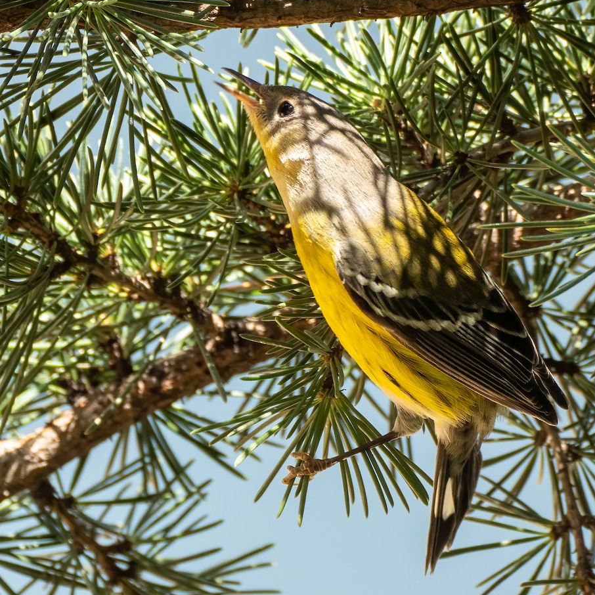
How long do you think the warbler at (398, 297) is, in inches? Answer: Roughly 4.4 inches.
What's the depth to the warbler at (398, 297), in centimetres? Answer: Roughly 31.1 centimetres from the viewpoint.
